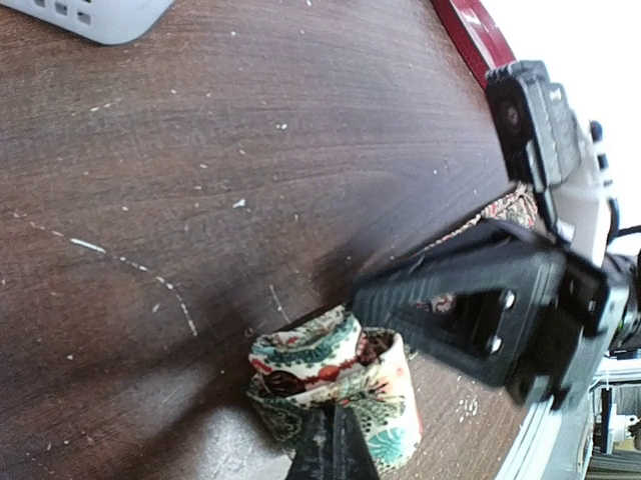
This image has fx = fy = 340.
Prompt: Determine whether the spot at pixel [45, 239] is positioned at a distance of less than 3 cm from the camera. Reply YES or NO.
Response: NO.

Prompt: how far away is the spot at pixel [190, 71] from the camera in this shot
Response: ~12.4 cm.

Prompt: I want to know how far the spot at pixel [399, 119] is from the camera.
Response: ~21.9 cm.

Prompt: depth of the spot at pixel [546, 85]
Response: ~9.9 cm.

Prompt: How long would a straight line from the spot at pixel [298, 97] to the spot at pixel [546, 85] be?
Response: ~11.8 cm.

